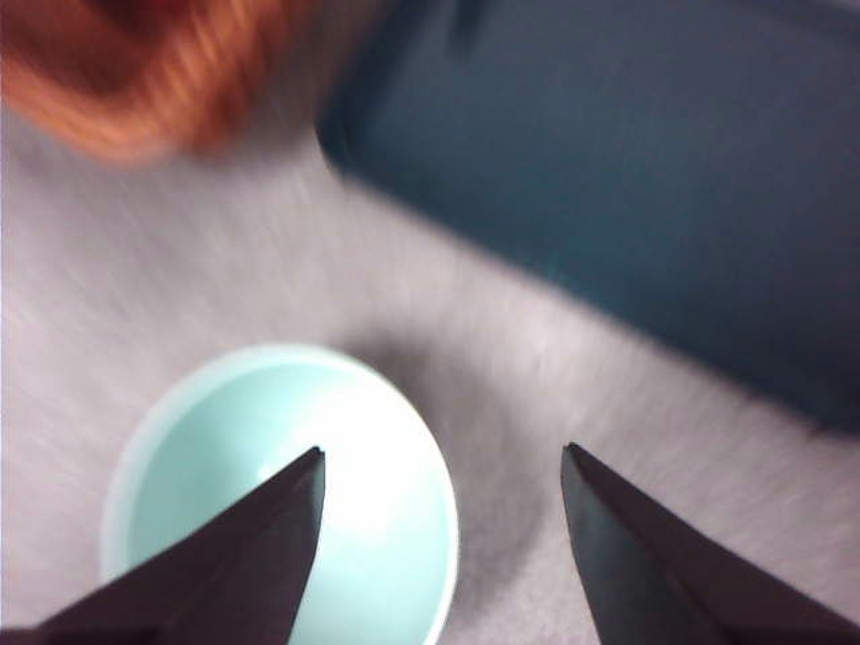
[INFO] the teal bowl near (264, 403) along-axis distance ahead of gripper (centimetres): 10.2
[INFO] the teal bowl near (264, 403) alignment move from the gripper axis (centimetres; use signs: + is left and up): 6.9, -4.2
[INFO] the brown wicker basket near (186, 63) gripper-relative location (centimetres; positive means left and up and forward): 9.7, 7.9, 14.5
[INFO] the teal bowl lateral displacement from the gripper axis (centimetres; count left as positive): 6.9
